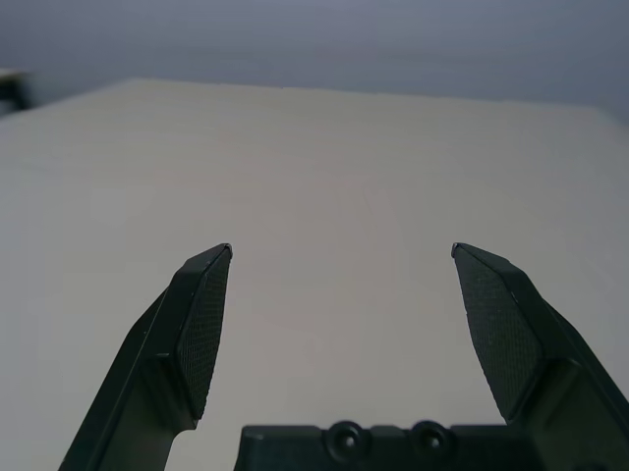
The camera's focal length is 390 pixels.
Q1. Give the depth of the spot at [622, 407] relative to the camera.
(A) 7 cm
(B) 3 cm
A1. (A) 7 cm

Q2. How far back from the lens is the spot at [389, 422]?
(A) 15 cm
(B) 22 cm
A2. (B) 22 cm

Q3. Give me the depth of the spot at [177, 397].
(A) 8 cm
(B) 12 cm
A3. (A) 8 cm

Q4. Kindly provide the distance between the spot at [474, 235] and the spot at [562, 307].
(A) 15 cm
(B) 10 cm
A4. (B) 10 cm

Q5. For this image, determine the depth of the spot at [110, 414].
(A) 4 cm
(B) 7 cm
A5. (B) 7 cm

